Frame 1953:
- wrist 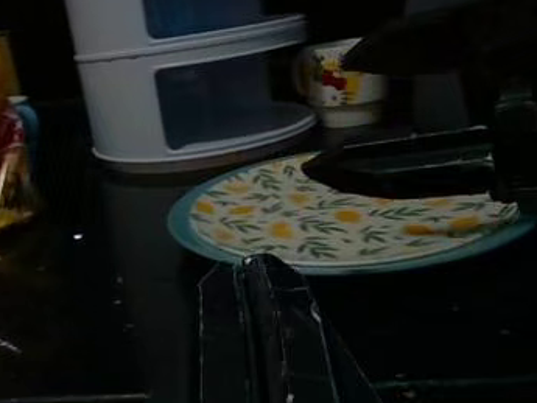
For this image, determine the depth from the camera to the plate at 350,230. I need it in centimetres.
35.8 centimetres
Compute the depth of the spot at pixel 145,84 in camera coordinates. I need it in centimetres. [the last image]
54.3 centimetres
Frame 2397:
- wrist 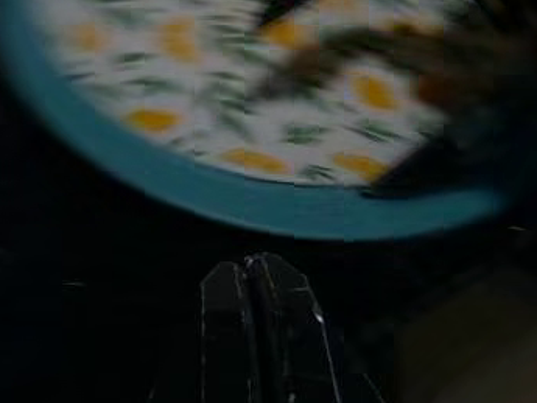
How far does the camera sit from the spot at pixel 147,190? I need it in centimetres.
17.1 centimetres
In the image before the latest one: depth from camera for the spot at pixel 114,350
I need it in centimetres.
28.0 centimetres
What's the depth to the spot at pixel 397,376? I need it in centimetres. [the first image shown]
24.2 centimetres
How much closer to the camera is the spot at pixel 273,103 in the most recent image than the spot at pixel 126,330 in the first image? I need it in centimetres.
8.9 centimetres
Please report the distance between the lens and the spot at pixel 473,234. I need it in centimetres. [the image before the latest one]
32.1 centimetres
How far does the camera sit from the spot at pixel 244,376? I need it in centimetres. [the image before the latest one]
7.5 centimetres
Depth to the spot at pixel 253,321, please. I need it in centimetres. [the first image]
8.5 centimetres
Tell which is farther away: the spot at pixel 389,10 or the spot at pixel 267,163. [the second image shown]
the spot at pixel 389,10
